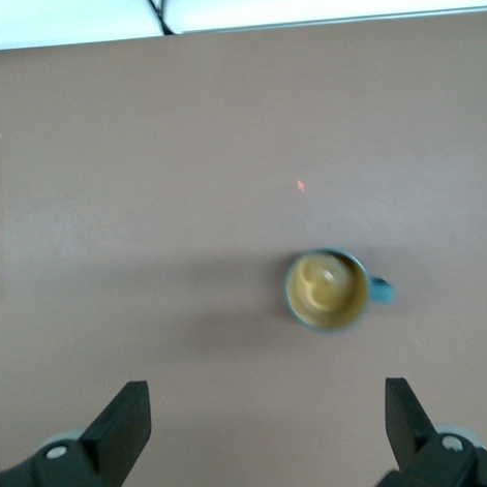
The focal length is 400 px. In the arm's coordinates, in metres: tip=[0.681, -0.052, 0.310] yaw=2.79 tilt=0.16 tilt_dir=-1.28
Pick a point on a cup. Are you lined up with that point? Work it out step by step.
Cup: at (329, 285)
Going straight down, the gripper lands at: (307, 295)
Offset right in the image ≈ 0.025 m
Offset up in the image ≈ 0.010 m
Image right, in the arm's axes = (cos(yaw), sin(yaw)) = (cos(2.79), sin(2.79)) = (-0.939, 0.344)
Image up, in the arm's axes = (-sin(yaw), cos(yaw)) = (-0.344, -0.939)
Move = offset right * image right + offset up * image up = 0.025 * (-0.939, 0.344) + 0.010 * (-0.344, -0.939) = (-0.027, -0.001) m
Target = tip + move = (0.681, -0.052) + (-0.027, -0.001) = (0.654, -0.053) m
Distance to move = sqrt((-0.027)^2 + (-0.001)^2) = 0.027 m
Lined up (within 0.02 m)? 0.027 >= 0.02, so no
